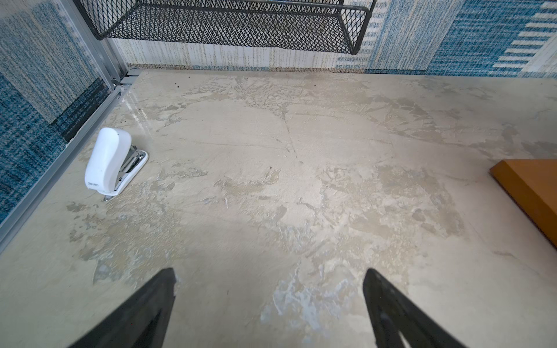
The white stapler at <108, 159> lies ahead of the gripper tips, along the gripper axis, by 10.7 cm.
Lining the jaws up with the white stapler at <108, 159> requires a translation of 15.3 cm to the left and 1.2 cm up.
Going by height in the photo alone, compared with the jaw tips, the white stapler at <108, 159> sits higher.
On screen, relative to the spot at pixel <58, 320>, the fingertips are higher.
